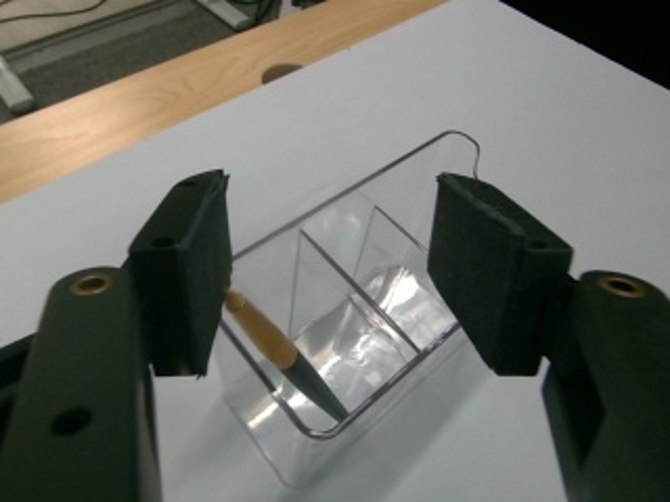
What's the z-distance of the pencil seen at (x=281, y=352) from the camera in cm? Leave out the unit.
15.7

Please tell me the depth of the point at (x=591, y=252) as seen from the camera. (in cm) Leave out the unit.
30.1

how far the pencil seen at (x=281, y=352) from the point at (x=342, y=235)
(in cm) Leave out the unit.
5.3

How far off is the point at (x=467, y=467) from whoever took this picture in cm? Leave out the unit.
21.4

